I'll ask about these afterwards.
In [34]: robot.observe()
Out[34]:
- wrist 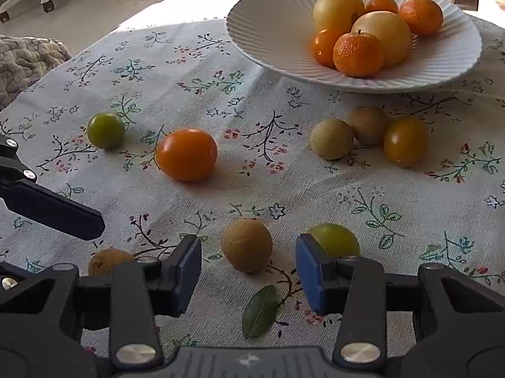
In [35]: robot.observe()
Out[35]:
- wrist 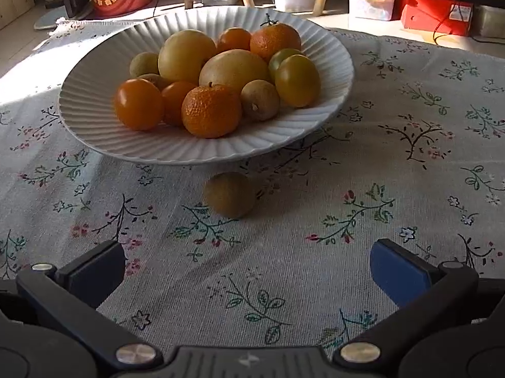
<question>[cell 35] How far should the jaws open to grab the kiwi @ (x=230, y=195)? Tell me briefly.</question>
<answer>About 2.8 centimeters across.</answer>
